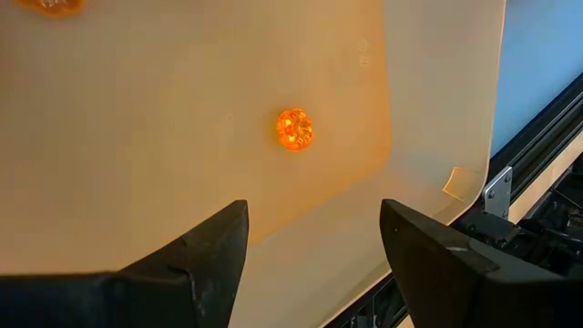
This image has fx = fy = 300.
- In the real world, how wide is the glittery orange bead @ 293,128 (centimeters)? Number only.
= 2.2
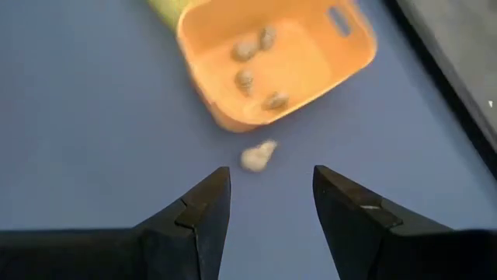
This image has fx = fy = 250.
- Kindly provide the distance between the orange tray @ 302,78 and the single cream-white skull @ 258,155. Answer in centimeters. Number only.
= 10.2
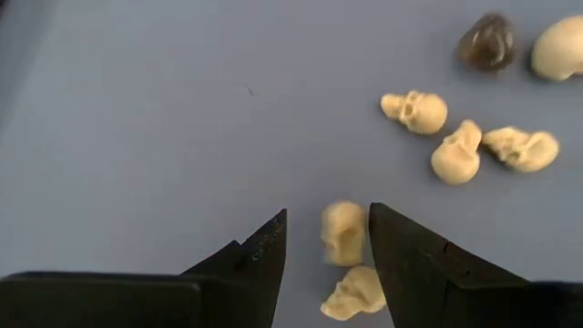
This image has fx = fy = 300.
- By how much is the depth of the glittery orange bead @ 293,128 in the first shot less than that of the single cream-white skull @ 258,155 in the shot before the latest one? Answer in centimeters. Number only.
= 4.0
